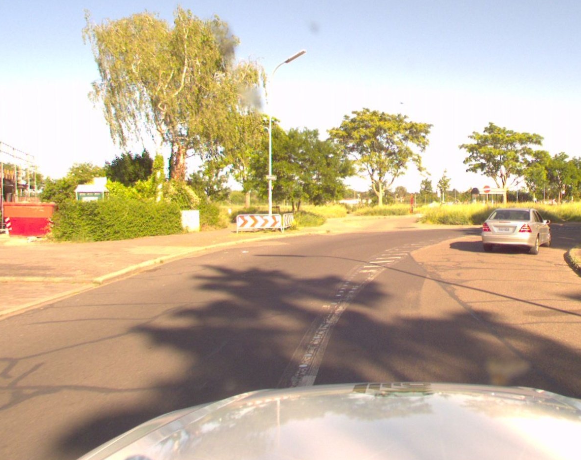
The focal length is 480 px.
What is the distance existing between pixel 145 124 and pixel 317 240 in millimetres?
15222

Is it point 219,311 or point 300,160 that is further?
point 300,160

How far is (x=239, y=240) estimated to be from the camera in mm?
20874

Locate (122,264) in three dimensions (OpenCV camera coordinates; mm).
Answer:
(-4121, 837, 13518)

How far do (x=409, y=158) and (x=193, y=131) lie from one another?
107 ft

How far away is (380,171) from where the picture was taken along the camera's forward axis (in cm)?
5354

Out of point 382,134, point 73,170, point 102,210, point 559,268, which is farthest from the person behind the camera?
point 382,134

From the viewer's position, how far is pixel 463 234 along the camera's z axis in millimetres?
21424

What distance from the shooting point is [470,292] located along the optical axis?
7.79 meters

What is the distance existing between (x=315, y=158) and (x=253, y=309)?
23882 mm

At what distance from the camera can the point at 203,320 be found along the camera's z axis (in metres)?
6.83

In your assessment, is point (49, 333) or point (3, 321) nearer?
point (49, 333)

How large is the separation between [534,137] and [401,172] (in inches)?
744

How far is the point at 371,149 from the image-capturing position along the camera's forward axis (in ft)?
175

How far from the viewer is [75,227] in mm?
20178

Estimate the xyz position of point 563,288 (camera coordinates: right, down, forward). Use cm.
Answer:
(497, 107, 797)

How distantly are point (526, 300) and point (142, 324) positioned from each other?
18.2ft

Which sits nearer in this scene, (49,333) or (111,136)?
(49,333)

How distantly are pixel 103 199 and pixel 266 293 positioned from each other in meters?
15.1

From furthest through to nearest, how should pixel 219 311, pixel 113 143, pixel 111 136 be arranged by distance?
pixel 111 136 → pixel 113 143 → pixel 219 311

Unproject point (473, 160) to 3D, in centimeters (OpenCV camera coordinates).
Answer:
(2471, -913, 6028)

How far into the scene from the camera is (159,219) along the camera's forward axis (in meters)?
23.2

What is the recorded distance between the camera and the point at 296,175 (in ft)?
104
